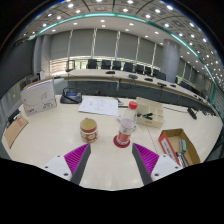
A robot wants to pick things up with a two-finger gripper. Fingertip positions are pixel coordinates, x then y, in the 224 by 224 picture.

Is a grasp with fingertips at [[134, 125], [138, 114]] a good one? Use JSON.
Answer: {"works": false, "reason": "misses"}

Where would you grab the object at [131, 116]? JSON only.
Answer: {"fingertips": [[122, 109], [141, 112]]}

